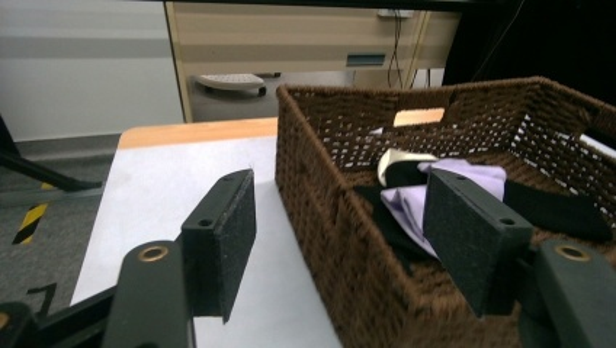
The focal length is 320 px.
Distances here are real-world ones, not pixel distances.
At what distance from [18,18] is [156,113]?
53.9cm

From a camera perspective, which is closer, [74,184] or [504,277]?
[504,277]

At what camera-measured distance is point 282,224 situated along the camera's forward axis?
12.84 inches

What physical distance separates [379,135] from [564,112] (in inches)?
9.83

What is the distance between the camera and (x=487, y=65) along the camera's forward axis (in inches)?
57.82

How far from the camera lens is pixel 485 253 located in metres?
0.072

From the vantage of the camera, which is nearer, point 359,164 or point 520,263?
point 520,263

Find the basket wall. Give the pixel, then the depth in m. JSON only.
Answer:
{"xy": [349, 245], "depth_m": 0.205}

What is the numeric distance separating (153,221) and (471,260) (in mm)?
309

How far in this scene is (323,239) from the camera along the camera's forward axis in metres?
0.243

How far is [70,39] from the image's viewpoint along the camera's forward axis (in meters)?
1.180

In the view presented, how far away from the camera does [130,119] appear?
1.427m

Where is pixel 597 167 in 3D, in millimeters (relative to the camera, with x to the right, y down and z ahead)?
(356, -8, 385)

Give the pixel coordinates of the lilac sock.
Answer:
(477, 176)

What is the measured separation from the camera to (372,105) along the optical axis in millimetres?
377

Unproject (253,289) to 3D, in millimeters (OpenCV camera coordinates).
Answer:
(-46, 97, 266)

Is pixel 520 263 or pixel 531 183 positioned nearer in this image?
pixel 520 263

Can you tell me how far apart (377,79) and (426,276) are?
1.855 metres

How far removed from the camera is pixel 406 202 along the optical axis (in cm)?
31.1
